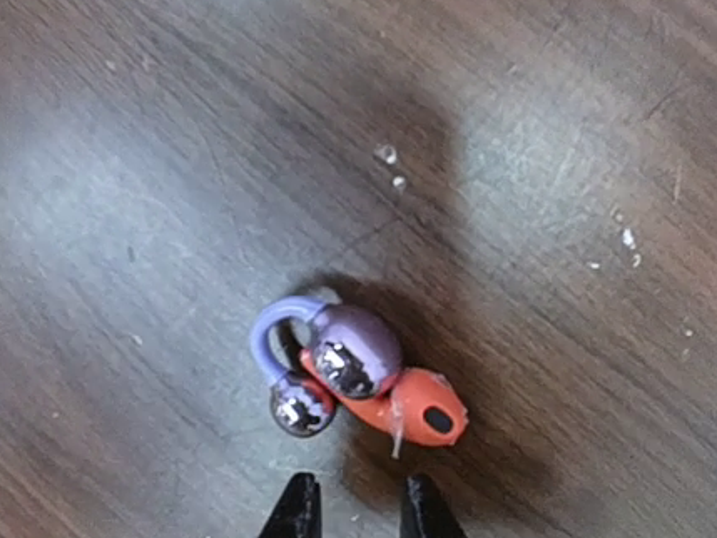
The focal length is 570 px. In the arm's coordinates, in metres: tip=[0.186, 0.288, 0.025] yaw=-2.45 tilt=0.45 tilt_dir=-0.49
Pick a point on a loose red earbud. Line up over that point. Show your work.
Loose red earbud: pixel (425, 406)
Spot straight below the gripper: (375, 459)
Gap right in the image ≈ 0.011 m
Gap up in the image ≈ 0.016 m
Image right, in the arm's axes = (cos(yaw), sin(yaw)) = (cos(-2.45), sin(-2.45)) = (-0.770, -0.638)
Image up, in the arm's axes = (-sin(yaw), cos(yaw)) = (0.638, -0.770)
Move = gap right × image right + gap up × image up = 0.011 × (-0.770, -0.638) + 0.016 × (0.638, -0.770) = (0.002, -0.019) m
New position = tip + move = (0.186, 0.288) + (0.002, -0.019) = (0.188, 0.269) m
Length of the move = √(0.002² + (-0.019)²) = 0.019 m
Lined up already (within 0.02 m)? 0.019 < 0.02, so yes
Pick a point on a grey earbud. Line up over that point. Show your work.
Grey earbud: pixel (351, 355)
Spot straight below the gripper: (375, 459)
Gap right in the image ≈ -0.003 m
Gap up in the image ≈ 0.027 m
Image right, in the arm's axes = (cos(yaw), sin(yaw)) = (cos(-2.45), sin(-2.45)) = (-0.770, -0.638)
Image up, in the arm's axes = (-sin(yaw), cos(yaw)) = (0.638, -0.770)
Move = gap right × image right + gap up × image up = -0.003 × (-0.770, -0.638) + 0.027 × (0.638, -0.770) = (0.020, -0.019) m
New position = tip + move = (0.186, 0.288) + (0.020, -0.019) = (0.206, 0.269) m
Length of the move = √(0.020² + (-0.019)²) = 0.028 m
Lined up already (within 0.02 m)? 0.028 ≥ 0.02, so no
